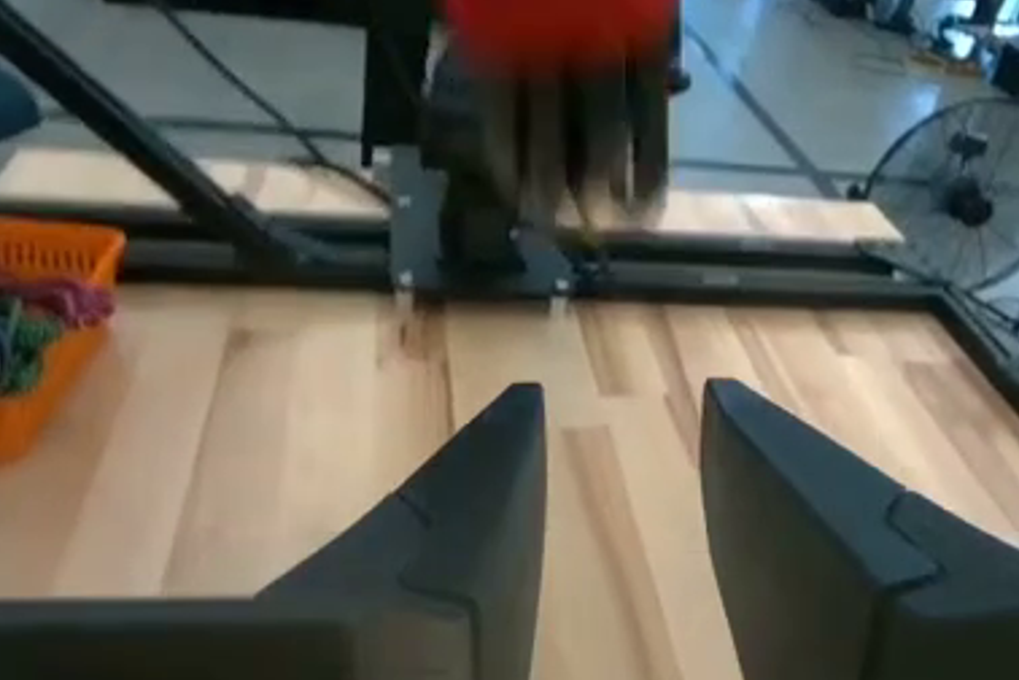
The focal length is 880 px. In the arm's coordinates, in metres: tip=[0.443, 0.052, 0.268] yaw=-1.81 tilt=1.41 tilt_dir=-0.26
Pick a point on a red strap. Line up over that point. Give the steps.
Red strap: at (559, 1)
Where the gripper would land: below the image
Gap right in the image ≈ -0.016 m
Gap up in the image ≈ 0.020 m
Image right, in the arm's axes = (cos(yaw), sin(yaw)) = (cos(-1.81), sin(-1.81)) = (-0.237, -0.972)
Image up, in the arm's axes = (-sin(yaw), cos(yaw)) = (0.972, -0.237)
Move = gap right × image right + gap up × image up = -0.016 × (-0.237, -0.972) + 0.020 × (0.972, -0.237) = (0.023, 0.011) m
Goal = tip + move = (0.443, 0.052) + (0.023, 0.011) = (0.466, 0.063) m
Distance to move = √(0.023² + 0.011²) = 0.025 m
Lined up before moving (within 0.02 m)? 0.025 ≥ 0.02, so no
